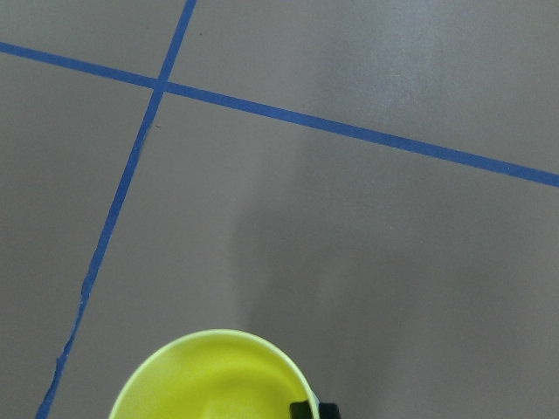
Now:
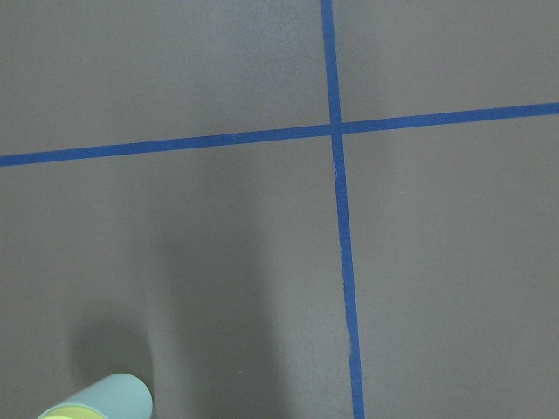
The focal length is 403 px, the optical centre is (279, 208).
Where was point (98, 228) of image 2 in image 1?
[323, 208]
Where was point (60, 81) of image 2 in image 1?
[338, 52]
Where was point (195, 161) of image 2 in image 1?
[453, 177]
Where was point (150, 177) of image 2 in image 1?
[399, 177]
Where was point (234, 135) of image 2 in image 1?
[507, 165]
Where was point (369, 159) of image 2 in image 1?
out of view
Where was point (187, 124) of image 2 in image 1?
[458, 136]
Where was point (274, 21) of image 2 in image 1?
out of view
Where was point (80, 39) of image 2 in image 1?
[373, 19]
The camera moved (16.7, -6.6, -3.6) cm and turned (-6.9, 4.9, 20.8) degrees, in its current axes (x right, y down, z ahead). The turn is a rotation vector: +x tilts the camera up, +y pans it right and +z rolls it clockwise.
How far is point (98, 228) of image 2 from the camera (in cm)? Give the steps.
Match in image 1: (323, 208)
Lens distortion: small
Corrected for the turn = (323, 208) rotated by (6.9, -4.9, -20.8) degrees = (278, 151)
Disparity in x = 278 − 98 = 180 px
Pixels from centre = 278 − 279 = -1 px
Depth = (focal length × move right − pixels from centre × move ahead) ÷ disparity = (403 × 16.7 − (-1) × (-3.6)) ÷ 180 = (6730.1 − 3.6) ÷ 180 = 6726.5 ÷ 180 = 37.4 cm
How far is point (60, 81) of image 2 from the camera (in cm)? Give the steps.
Match in image 1: (338, 52)
Lens distortion: small
Corrected for the turn = (338, 52) rotated by (6.9, -4.9, -20.8) degrees = (235, -11)
Disparity in x = 235 − 60 = 175 px
Pixels from centre = 235 − 279 = -44 px
Depth = (focal length × move right − pixels from centre × move ahead) ÷ disparity = (403 × 16.7 − (-44) × (-3.6)) ÷ 175 = (6730.1 − 158.4) ÷ 175 = 6571.7 ÷ 175 = 37.6 cm
